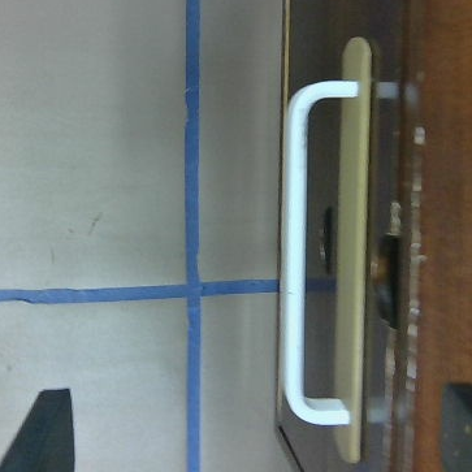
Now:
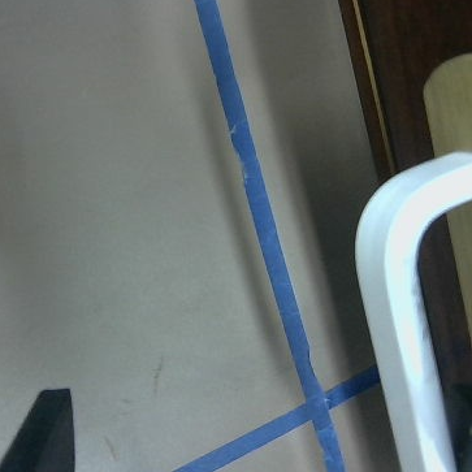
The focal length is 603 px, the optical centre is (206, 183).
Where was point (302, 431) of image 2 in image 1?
[178, 301]
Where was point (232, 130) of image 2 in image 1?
[187, 89]
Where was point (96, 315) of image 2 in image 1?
[70, 171]
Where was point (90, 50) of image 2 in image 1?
[114, 15]
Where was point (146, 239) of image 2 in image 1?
[113, 137]
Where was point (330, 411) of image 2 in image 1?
[201, 298]
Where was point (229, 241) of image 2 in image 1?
[165, 157]
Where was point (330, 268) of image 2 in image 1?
[228, 201]
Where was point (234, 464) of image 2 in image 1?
[126, 303]
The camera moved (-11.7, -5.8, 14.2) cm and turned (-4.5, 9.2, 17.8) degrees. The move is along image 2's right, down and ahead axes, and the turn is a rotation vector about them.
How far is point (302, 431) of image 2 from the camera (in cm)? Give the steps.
Match in image 1: (178, 301)
Lens distortion: small
Without the rotation = (178, 301) rotated by (4.5, -9.2, -17.8) degrees = (113, 272)
Shift in x = 113 - 302 = -189 px
Pixels from centre = 113 - 206 = -93 px
Depth = (focal length · move right - pixels from centre · move ahead) / shift = (603 · (-11.7) - (-93) · 14.2) / (-189) = (-7055.1 - (-1320.6)) / (-189) = -5734.5 / (-189) = 30.3 cm
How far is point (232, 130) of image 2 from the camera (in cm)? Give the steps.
Match in image 1: (187, 89)
Lens distortion: small
Without the rotation = (187, 89) rotated by (4.5, -9.2, -17.8) degrees = (53, 64)
Shift in x = 53 - 232 = -179 px
Pixels from centre = 53 - 206 = -153 px
Depth = (focal length · move right - pixels from centre · move ahead) / shift = (603 · (-11.7) - (-153) · 14.2) / (-179) = (-7055.1 - (-2172.6)) / (-179) = -4882.5 / (-179) = 27.3 cm
